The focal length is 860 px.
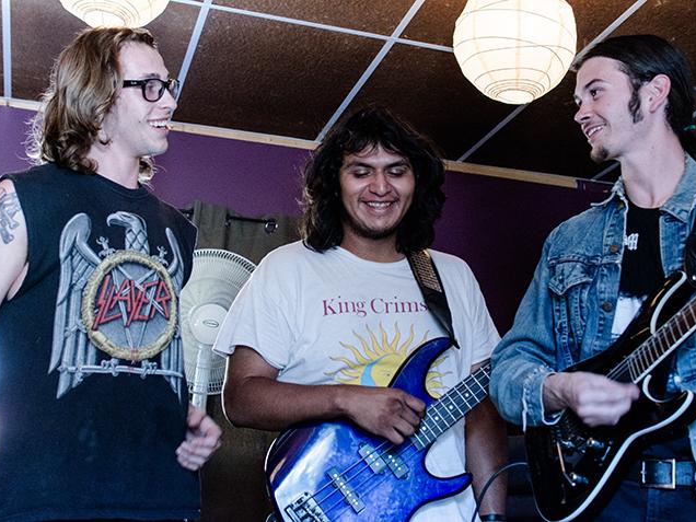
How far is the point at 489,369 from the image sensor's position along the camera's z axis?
224 cm

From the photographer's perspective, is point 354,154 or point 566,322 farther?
point 354,154

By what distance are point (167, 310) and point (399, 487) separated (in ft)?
2.56

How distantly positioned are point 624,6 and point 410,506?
2131 millimetres

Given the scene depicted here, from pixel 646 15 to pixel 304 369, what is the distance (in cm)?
205

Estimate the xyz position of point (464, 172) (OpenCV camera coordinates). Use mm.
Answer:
(662, -503, 4855)

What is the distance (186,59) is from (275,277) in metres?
1.72

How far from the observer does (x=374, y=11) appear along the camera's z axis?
10.8 ft

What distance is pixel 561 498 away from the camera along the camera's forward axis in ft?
5.65

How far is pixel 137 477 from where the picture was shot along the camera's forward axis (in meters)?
1.52

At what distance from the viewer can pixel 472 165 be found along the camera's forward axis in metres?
4.86

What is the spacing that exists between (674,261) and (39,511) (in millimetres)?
1265

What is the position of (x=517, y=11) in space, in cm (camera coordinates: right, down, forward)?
(55, -81, 279)

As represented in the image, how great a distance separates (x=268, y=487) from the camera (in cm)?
210

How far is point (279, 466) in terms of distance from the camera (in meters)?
2.11

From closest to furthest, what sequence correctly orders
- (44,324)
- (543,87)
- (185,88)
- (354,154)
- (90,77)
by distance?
(44,324) → (90,77) → (354,154) → (543,87) → (185,88)

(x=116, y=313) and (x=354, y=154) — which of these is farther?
(x=354, y=154)

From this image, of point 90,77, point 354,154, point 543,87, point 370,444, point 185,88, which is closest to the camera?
point 90,77

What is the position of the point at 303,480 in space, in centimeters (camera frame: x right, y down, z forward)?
(-11, 54, 208)

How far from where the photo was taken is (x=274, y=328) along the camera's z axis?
7.41ft

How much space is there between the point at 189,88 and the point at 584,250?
8.41ft

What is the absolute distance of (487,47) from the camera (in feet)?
9.48

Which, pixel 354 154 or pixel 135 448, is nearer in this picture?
pixel 135 448
